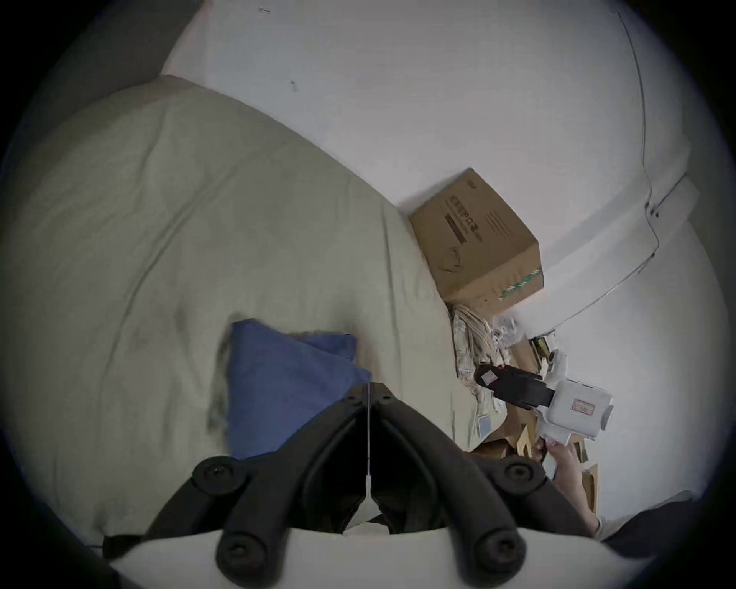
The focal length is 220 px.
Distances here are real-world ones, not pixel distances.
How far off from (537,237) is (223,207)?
7.404 ft

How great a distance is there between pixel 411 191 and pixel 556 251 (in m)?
1.970

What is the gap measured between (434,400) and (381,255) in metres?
0.452

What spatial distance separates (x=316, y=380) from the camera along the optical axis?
0.278 m

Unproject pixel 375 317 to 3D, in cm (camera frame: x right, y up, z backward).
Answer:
(1.5, -4.9, -48.2)

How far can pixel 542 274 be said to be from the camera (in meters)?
0.891

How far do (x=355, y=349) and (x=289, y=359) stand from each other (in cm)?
14.0

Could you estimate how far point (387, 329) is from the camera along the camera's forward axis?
494 mm

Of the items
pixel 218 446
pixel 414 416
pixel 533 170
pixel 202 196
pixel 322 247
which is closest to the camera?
pixel 414 416

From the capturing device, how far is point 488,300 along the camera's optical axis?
101.2 centimetres

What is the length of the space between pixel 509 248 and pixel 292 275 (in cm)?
84.1

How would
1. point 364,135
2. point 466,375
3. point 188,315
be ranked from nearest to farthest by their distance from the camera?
point 188,315, point 466,375, point 364,135

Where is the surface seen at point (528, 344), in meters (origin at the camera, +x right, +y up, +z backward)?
(1.479, -0.457, -1.636)

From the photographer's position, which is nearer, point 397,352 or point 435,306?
point 397,352

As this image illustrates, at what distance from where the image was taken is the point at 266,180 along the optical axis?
43.1 centimetres

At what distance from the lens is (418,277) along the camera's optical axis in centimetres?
82.0

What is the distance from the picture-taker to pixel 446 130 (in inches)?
32.13

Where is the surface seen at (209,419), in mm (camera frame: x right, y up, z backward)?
(-165, -129, -163)

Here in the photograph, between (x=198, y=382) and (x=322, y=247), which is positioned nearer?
(x=198, y=382)

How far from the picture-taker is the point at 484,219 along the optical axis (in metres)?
0.886

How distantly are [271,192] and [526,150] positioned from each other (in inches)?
55.05

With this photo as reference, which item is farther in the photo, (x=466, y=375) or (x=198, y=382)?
(x=466, y=375)

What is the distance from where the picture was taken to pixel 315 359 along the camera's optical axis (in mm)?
294
